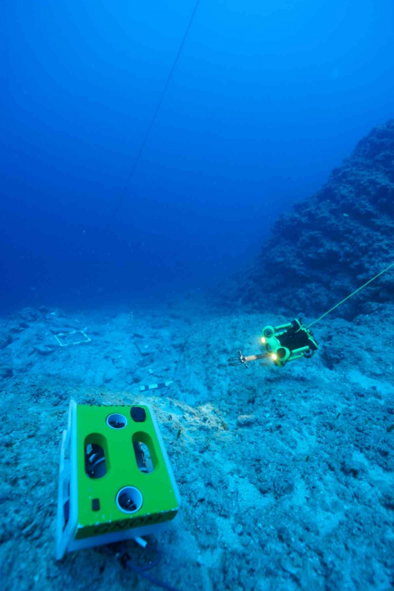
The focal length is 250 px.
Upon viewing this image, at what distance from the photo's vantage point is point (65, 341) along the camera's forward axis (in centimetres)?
1500

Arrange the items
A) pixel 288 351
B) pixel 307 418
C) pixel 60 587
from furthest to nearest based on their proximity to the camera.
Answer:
pixel 288 351 > pixel 307 418 > pixel 60 587

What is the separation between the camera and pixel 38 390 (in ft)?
16.1

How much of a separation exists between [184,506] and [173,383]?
217 inches

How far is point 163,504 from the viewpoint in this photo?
7.05 ft

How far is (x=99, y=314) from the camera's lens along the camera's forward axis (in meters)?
21.3

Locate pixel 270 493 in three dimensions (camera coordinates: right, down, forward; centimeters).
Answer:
(96, 257, 322)

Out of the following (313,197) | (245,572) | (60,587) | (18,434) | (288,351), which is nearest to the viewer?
(60,587)

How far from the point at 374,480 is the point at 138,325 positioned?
1609 cm

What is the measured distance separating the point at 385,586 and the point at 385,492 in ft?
3.31

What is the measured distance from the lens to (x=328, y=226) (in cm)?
1360

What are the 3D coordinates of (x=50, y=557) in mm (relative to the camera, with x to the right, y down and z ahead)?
(-1276, 2295, 2182)

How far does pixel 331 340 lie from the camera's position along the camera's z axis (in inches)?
287

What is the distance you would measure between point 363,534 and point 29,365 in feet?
46.1

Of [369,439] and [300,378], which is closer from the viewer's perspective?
[369,439]

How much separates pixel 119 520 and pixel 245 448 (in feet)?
8.52

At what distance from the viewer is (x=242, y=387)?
6405 millimetres

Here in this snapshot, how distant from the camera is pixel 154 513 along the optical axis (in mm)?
2064

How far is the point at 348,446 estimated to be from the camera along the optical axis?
12.3ft

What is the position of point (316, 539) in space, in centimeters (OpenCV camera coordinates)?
(129, 262, 267)

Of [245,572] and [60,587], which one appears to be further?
[245,572]

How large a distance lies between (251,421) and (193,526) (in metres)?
2.26

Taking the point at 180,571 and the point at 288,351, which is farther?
the point at 288,351
